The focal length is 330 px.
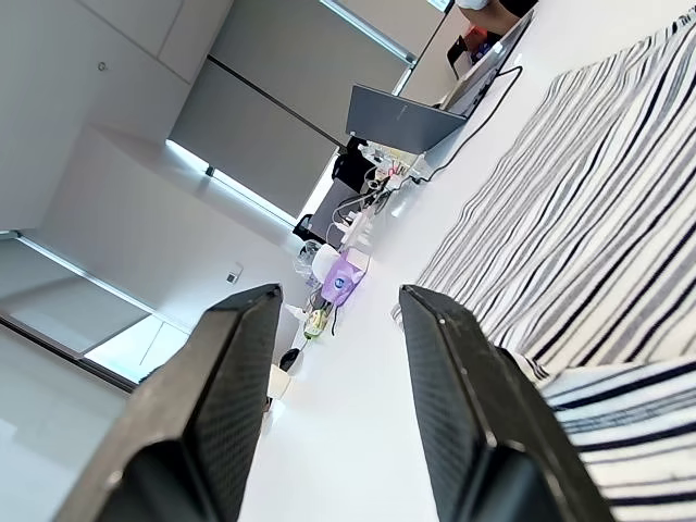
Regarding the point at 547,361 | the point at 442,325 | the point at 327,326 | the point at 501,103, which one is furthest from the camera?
the point at 327,326

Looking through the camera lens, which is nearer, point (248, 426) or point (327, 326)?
point (248, 426)

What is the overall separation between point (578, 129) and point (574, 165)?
52 mm

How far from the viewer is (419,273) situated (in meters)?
0.438

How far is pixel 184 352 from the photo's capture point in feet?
0.208

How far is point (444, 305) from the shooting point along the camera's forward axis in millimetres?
77

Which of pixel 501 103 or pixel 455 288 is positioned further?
pixel 501 103

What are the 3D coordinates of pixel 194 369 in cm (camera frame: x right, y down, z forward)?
(-2.8, 1.6, 6.0)

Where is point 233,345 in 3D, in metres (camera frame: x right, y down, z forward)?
(-0.023, 0.013, 0.066)

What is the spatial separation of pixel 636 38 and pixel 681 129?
0.544ft

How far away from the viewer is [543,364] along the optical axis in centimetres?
16.7

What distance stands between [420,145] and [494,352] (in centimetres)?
87.4

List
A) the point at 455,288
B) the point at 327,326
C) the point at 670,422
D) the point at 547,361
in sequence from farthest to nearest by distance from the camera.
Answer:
1. the point at 327,326
2. the point at 455,288
3. the point at 547,361
4. the point at 670,422

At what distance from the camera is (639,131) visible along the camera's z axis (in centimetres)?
20.1

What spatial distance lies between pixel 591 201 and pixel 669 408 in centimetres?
14.3

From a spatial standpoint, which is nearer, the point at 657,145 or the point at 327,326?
the point at 657,145

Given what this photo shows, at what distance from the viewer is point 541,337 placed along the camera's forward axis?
0.181 m

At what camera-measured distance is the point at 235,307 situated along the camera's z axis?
7.5 centimetres

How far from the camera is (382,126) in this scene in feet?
2.611

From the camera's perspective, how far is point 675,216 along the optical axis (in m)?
0.147

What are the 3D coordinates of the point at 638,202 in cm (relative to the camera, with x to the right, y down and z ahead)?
(15.0, -4.0, 17.1)

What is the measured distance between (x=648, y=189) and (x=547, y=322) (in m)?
0.085
